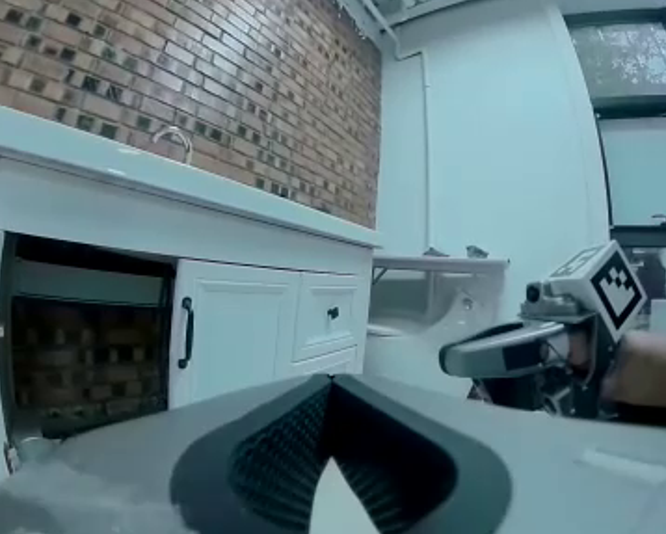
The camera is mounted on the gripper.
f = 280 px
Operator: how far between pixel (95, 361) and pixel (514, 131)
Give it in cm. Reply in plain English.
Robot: Going straight from pixel (95, 361) to pixel (514, 131) covers 246 cm.
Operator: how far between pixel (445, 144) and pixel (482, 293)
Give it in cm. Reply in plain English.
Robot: Going straight from pixel (445, 144) to pixel (482, 293) covers 122 cm.
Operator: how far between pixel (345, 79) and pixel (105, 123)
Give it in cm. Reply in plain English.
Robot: Going straight from pixel (345, 79) to pixel (105, 123) covers 156 cm.
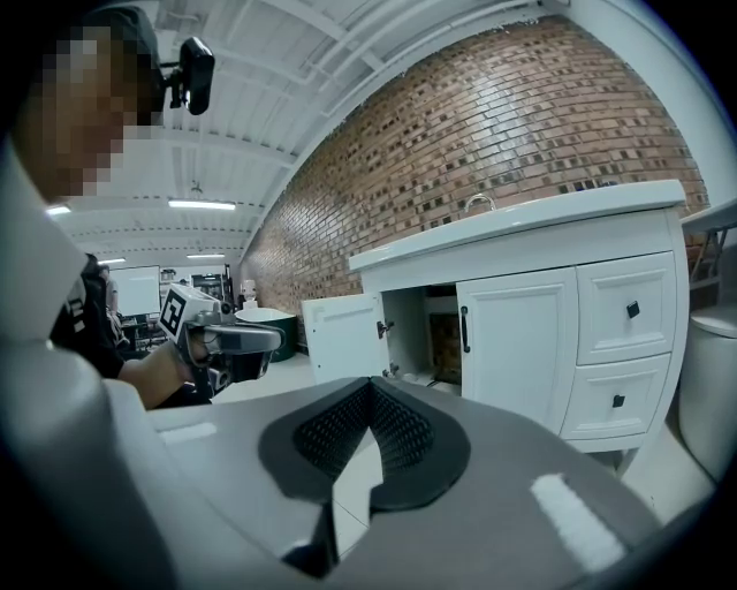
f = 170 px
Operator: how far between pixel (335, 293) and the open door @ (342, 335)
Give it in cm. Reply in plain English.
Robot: Going straight from pixel (335, 293) to the open door @ (342, 335) covers 123 cm.
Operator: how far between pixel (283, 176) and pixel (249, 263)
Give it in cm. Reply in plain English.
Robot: Going straight from pixel (283, 176) to pixel (249, 263) covers 280 cm.
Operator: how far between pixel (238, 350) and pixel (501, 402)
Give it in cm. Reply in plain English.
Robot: Going straight from pixel (238, 350) to pixel (501, 402) covers 60 cm.
